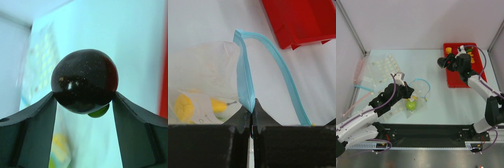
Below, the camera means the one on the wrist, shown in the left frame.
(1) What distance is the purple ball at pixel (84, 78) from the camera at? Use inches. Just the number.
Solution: 4.5
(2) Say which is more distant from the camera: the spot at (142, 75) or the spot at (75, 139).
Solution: spot at (75, 139)
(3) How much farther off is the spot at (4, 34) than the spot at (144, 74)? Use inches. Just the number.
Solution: 15.5
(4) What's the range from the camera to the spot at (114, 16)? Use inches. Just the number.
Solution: 15.7
